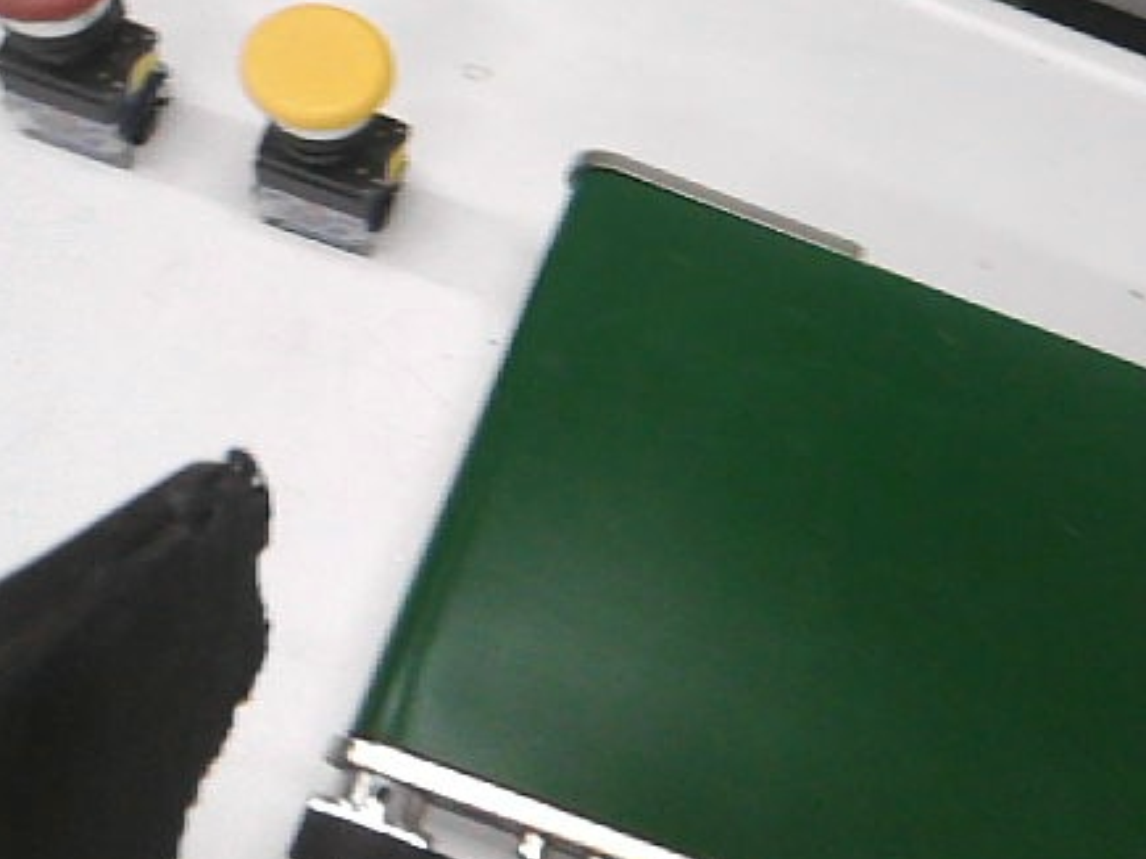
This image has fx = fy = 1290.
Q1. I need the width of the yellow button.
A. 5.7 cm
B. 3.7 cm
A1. B

